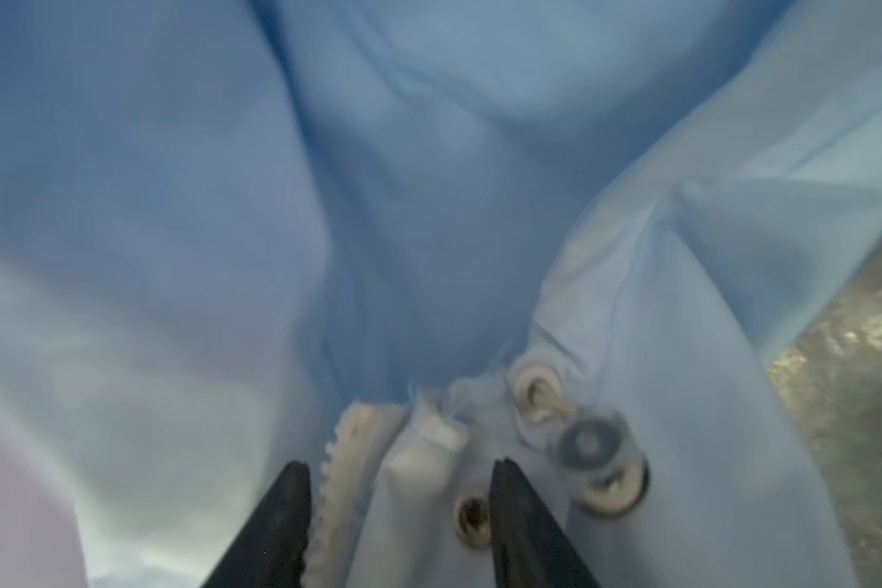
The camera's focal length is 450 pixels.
Q: lateral offset of the cream-white toothed zipper seen at (350, 482) from the end effector's fingertips. Left: 8 millimetres.
Distance of the cream-white toothed zipper seen at (350, 482) from the lens? 85 millimetres.
How far should the fingers shift up or down, in the wrist frame, to be in line with the cream-white toothed zipper seen at (350, 482)? Up: 9 millimetres.
